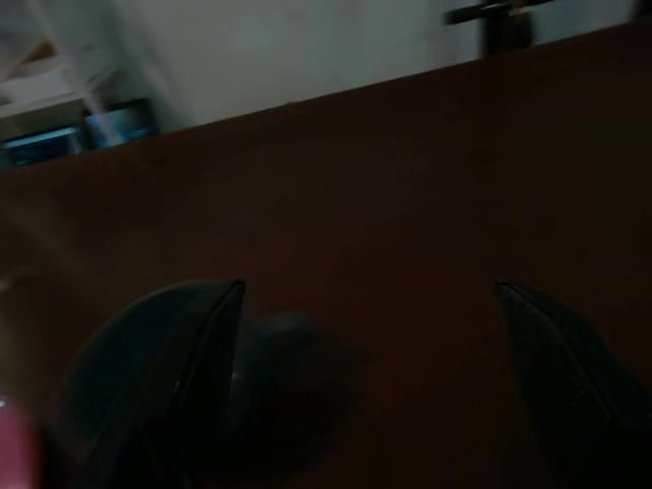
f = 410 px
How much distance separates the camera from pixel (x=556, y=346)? It's 3.1 in away.
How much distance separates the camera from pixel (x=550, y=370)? It's 3.2 in away.
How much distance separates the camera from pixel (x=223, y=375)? It's 3.4 in away.
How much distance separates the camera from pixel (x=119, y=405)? It's 2.7 in away.
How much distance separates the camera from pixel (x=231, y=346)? It's 3.7 in away.
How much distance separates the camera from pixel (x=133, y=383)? It's 2.9 in away.
